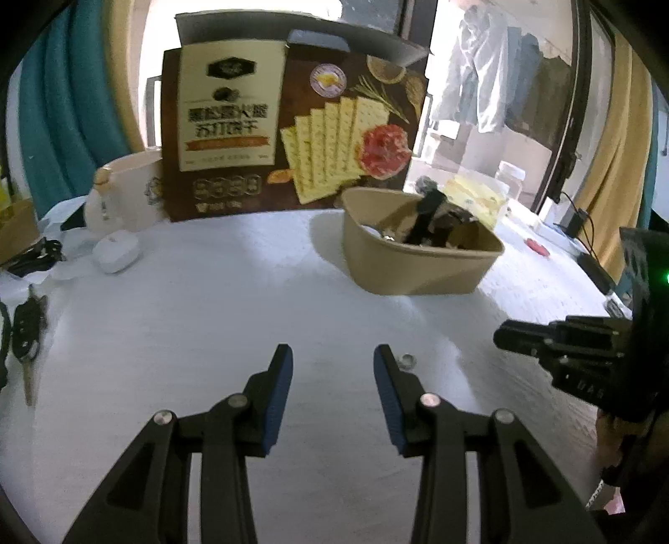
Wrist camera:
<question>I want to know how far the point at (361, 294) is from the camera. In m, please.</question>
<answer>The depth is 0.219 m.</answer>
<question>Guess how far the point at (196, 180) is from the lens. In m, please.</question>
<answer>Depth: 0.246 m.</answer>
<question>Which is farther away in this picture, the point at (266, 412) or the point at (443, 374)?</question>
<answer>It would be the point at (443, 374).</answer>
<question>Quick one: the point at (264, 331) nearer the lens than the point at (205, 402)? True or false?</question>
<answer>False.</answer>
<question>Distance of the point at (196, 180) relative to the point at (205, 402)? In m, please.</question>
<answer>Approximately 0.236 m.</answer>
